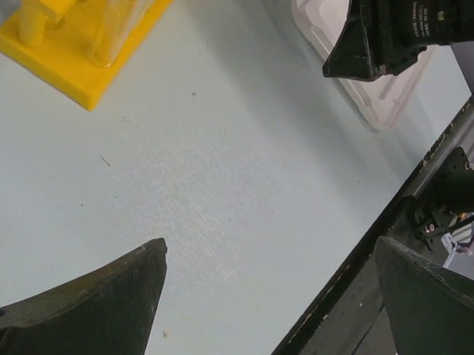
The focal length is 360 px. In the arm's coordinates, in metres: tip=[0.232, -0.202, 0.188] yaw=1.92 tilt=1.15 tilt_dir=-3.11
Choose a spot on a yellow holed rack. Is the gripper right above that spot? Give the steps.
Yellow holed rack: pixel (48, 34)
Going straight down, the gripper lands at: (144, 242)
Error right in the picture ≈ -0.081 m
Error up in the picture ≈ 0.151 m
Picture right, in the arm's axes = (cos(yaw), sin(yaw)) = (cos(1.92), sin(1.92)) = (-0.342, 0.940)
Picture up, in the arm's axes = (-sin(yaw), cos(yaw)) = (-0.940, -0.342)
Move = error right × picture right + error up × picture up = -0.081 × (-0.342, 0.940) + 0.151 × (-0.940, -0.342) = (-0.114, -0.128) m
Target = tip + move = (0.232, -0.202) + (-0.114, -0.128) = (0.118, -0.330) m
Length of the move = √((-0.114)² + (-0.128)²) = 0.171 m
Lined up (within 0.02 m)? 0.171 ≥ 0.02, so no
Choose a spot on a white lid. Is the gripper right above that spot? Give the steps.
White lid: pixel (321, 0)
Going straight down, the gripper lands at: (144, 242)
Error right in the picture ≈ 0.203 m
Error up in the picture ≈ 0.306 m
Picture right, in the arm's axes = (cos(yaw), sin(yaw)) = (cos(1.92), sin(1.92)) = (-0.342, 0.940)
Picture up, in the arm's axes = (-sin(yaw), cos(yaw)) = (-0.940, -0.342)
Move = error right × picture right + error up × picture up = 0.203 × (-0.342, 0.940) + 0.306 × (-0.940, -0.342) = (-0.357, 0.086) m
Target = tip + move = (0.232, -0.202) + (-0.357, 0.086) = (-0.125, -0.116) m
Length of the move = √((-0.357)² + 0.086²) = 0.367 m
Lined up (within 0.02 m)? 0.367 ≥ 0.02, so no
